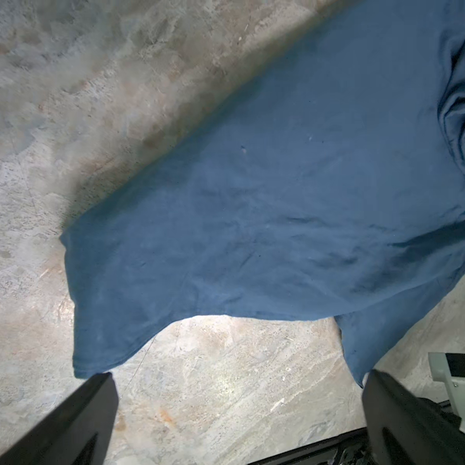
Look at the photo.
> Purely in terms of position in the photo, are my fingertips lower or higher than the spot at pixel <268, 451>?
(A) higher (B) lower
A
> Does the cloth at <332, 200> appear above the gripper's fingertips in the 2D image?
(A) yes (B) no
A
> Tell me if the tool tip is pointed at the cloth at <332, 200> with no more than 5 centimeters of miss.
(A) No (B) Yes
A
